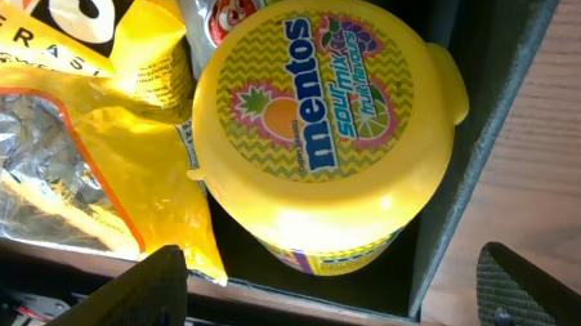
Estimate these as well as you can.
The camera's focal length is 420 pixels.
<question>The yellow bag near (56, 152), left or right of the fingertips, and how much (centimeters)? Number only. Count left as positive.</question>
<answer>+7.3</answer>
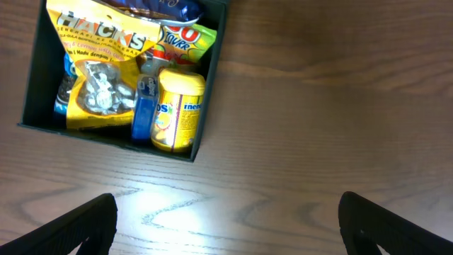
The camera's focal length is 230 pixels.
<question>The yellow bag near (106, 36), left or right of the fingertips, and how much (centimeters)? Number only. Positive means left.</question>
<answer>+13.3</answer>
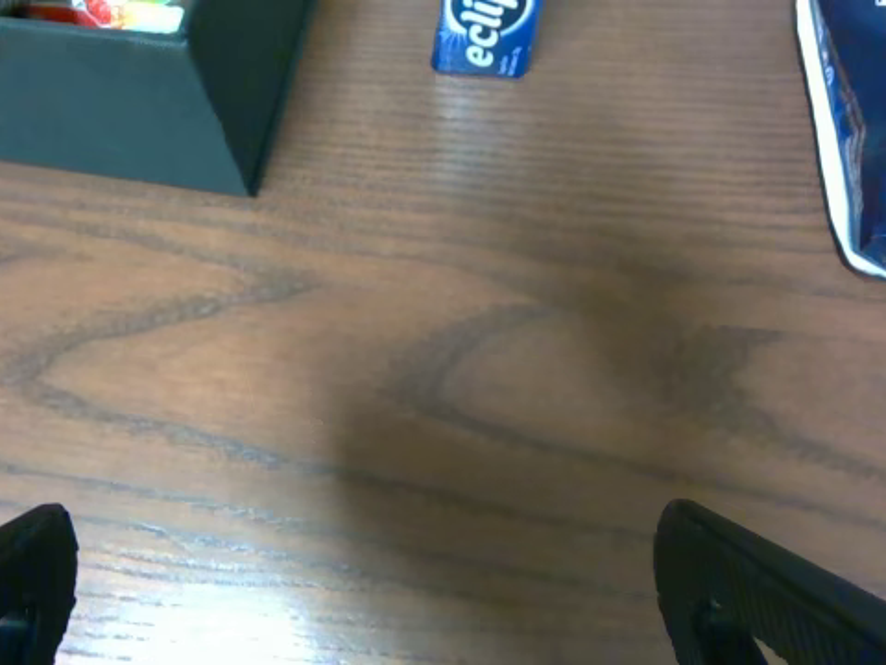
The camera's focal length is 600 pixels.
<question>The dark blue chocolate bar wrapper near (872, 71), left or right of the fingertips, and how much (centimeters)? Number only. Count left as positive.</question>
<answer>-18.3</answer>
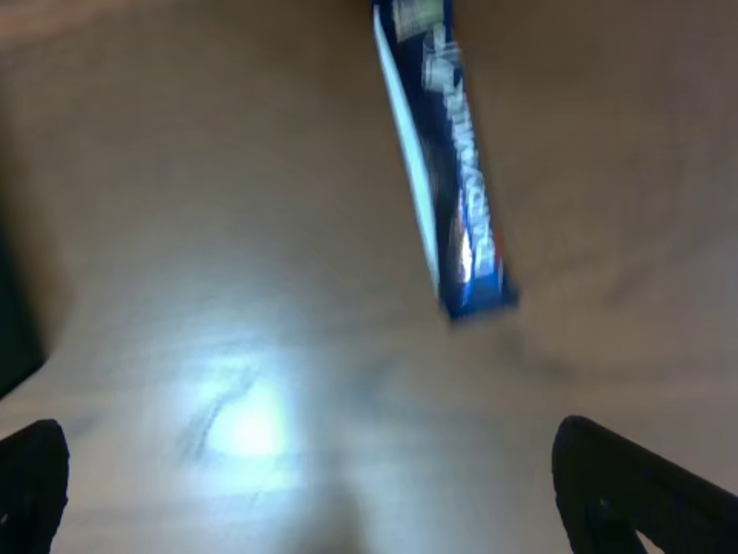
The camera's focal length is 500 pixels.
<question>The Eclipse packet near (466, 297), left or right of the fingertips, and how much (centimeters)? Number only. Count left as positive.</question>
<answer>-7.0</answer>
